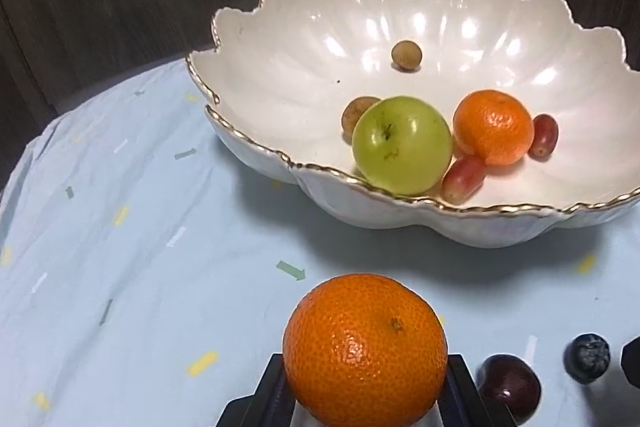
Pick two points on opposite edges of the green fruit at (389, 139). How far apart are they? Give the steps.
Actual size: about 4.7 cm
Edges: (356, 125), (448, 165)
Apparent size = sqrt((448 - 356)^2 + (165 - 125)^2) = 100 px
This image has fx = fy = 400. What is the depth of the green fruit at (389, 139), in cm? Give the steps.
Depth = focal length * actual size / apparent size = 400 * 4.7 / 100 = 18.8 cm
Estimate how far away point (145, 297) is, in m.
0.176
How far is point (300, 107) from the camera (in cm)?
24.5
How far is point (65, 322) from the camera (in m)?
0.164
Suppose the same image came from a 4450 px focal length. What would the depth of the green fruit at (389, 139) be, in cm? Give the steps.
Depth = focal length * actual size / apparent size = 4450 * 4.7 / 100 = 209.2 cm
